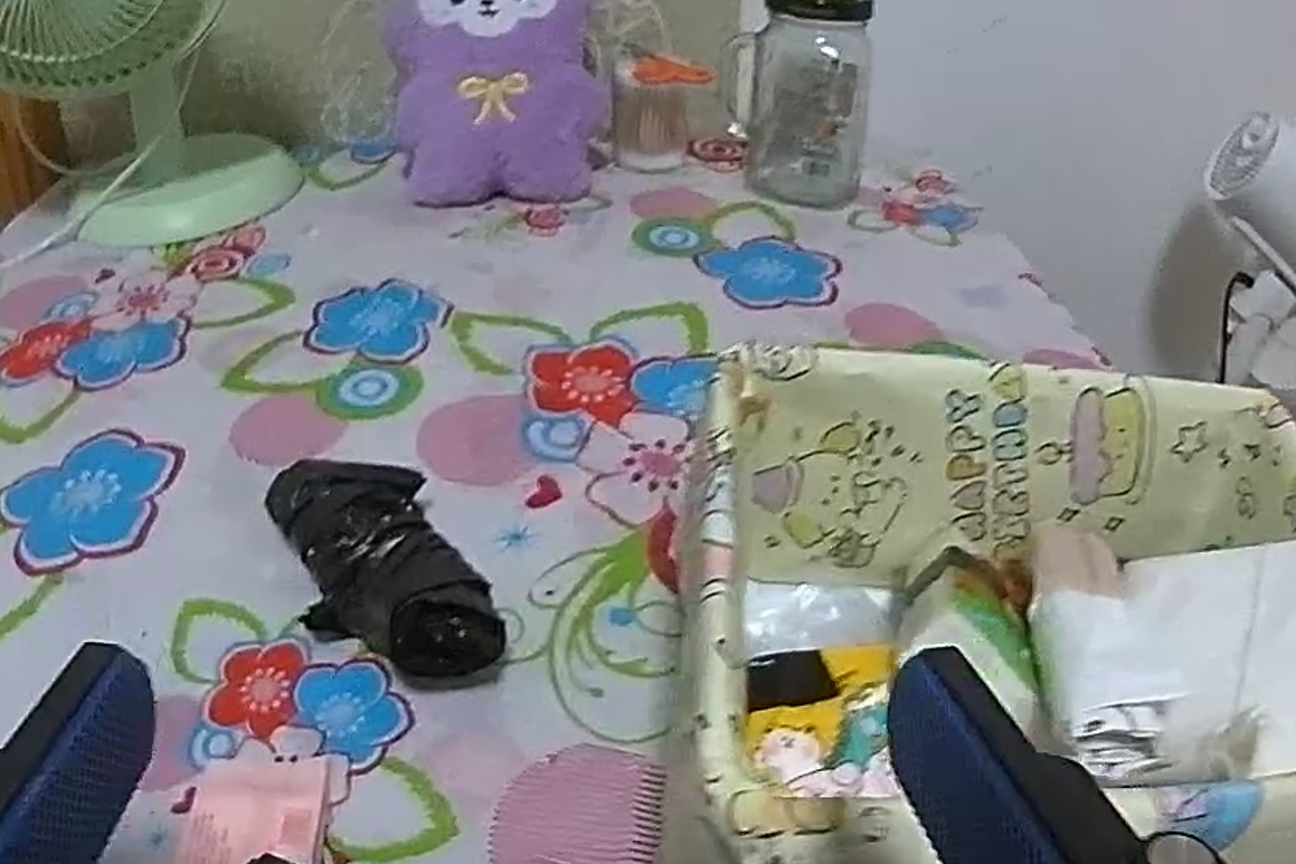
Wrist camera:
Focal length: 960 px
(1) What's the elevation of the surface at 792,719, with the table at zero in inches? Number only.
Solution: 1.5
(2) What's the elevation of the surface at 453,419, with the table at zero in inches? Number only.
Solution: 0.0
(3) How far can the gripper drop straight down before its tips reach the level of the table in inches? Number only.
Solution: 5.4
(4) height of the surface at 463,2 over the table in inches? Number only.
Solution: 4.9
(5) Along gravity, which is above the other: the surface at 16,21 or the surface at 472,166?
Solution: surface at 16,21
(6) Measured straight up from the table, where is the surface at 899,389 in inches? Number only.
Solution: 3.6
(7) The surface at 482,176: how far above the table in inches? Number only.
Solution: 0.8
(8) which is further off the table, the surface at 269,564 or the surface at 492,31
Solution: surface at 492,31
